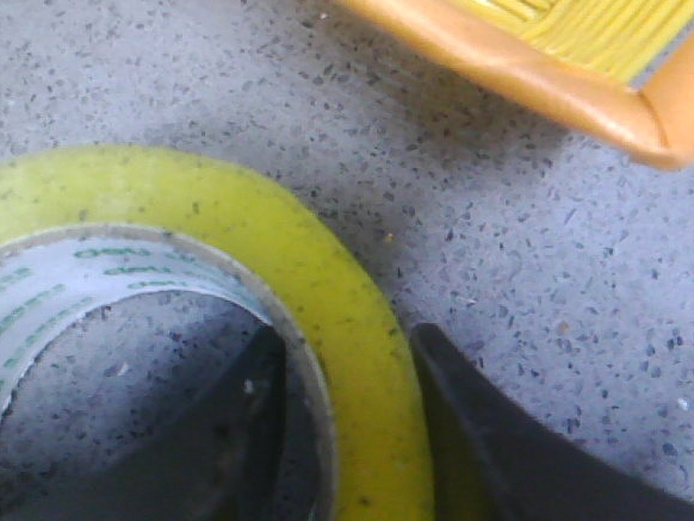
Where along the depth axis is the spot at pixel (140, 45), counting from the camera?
It's about 162 mm away.
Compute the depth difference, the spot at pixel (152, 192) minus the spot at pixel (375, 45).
About -69 mm.
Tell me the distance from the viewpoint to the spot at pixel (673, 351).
It's about 147 mm away.
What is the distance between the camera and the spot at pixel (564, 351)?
It's 146 mm away.
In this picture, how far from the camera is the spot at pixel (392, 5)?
Estimated at 94 mm.
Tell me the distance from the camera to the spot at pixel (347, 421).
90 mm from the camera.
